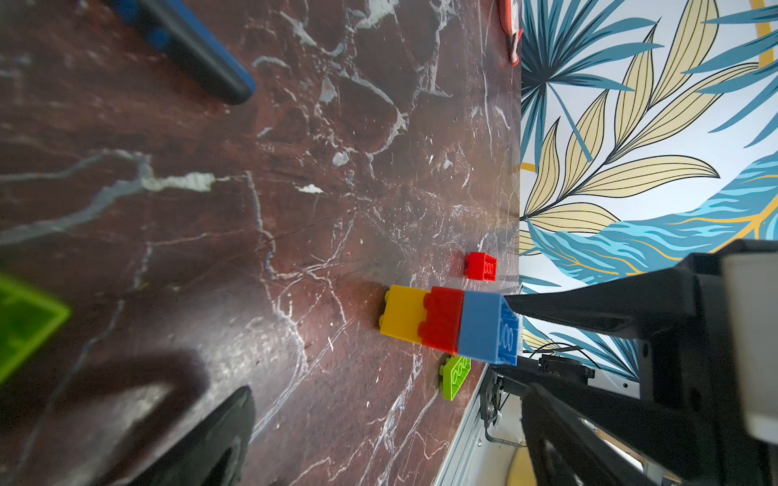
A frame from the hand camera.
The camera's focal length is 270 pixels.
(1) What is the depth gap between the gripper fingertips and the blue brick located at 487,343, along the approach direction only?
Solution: about 1.4 in
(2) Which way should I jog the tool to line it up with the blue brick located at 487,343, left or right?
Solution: right
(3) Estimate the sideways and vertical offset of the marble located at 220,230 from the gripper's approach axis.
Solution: 2.5 in to the left / 1.8 in up
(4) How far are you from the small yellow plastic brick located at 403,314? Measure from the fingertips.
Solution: about 3.2 in
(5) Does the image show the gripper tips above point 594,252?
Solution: no
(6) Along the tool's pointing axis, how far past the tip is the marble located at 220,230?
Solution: about 1.2 in
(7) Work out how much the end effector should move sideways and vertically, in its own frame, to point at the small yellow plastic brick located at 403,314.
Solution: 0.4 in to the right / 1.2 in down
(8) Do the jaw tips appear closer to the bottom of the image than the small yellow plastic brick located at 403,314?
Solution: yes
